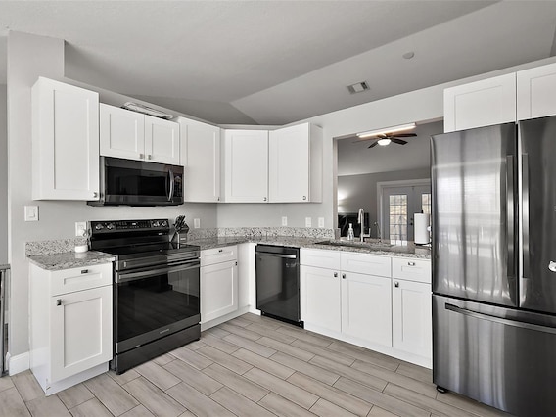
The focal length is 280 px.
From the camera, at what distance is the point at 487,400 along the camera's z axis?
1.81 meters

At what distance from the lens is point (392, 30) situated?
2.50 meters

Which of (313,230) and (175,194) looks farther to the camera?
(313,230)

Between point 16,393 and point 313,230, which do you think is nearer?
point 16,393

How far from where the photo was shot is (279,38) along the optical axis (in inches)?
101

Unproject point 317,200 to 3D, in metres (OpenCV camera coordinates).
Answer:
(0.50, -0.11, 3.60)

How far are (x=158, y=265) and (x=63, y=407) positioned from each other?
3.59 feet

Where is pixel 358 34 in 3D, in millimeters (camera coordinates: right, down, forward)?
(723, -1555, 2546)

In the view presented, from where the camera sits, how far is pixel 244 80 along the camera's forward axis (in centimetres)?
343

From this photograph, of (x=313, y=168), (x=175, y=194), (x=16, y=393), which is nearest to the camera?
(x=16, y=393)

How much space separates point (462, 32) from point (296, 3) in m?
1.56

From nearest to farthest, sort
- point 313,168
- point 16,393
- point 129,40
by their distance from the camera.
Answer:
point 16,393 → point 129,40 → point 313,168

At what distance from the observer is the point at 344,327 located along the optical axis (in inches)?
110

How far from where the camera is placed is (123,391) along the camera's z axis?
81.0 inches

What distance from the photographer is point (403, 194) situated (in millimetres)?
6736

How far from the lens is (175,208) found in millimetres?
3450

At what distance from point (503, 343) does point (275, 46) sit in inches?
114

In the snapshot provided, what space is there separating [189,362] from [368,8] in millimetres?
3234

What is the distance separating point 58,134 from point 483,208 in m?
3.17

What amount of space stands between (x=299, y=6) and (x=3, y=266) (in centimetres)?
308

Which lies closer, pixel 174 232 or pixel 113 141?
pixel 113 141

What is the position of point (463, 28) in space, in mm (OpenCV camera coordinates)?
(1615, -1564, 2484)

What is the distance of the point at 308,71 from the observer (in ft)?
10.7
